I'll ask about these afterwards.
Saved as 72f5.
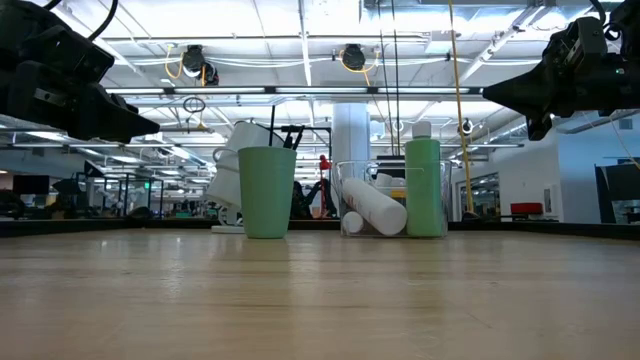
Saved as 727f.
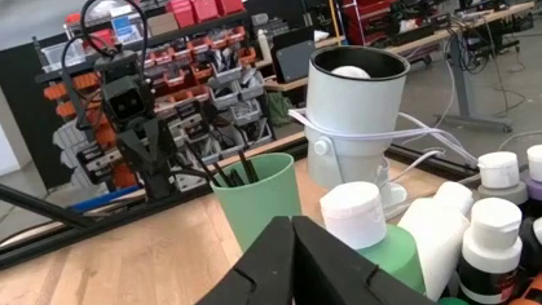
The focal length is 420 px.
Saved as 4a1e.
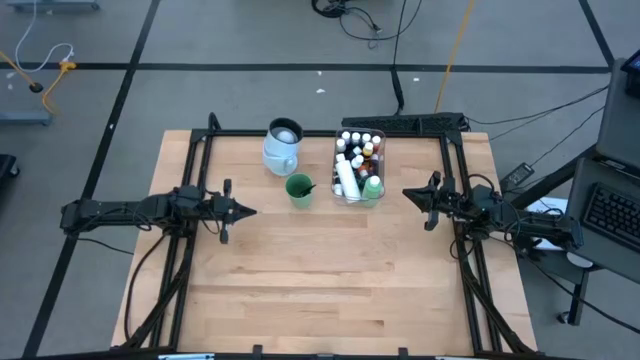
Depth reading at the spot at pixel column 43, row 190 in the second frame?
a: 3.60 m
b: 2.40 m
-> a
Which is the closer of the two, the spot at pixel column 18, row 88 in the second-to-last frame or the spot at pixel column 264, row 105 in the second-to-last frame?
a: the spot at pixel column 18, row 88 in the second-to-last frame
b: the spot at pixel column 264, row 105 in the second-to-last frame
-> b
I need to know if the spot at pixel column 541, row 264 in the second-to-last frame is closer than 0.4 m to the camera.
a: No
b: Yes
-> b
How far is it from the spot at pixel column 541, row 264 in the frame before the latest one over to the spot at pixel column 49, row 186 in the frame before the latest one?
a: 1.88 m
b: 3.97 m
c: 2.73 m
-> b
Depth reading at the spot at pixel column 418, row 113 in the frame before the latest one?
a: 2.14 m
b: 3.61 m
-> b
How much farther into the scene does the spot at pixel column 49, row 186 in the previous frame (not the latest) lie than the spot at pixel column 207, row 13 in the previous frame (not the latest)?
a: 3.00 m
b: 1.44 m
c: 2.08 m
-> b
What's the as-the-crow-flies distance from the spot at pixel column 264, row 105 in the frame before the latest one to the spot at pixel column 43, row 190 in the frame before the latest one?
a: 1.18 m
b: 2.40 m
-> b
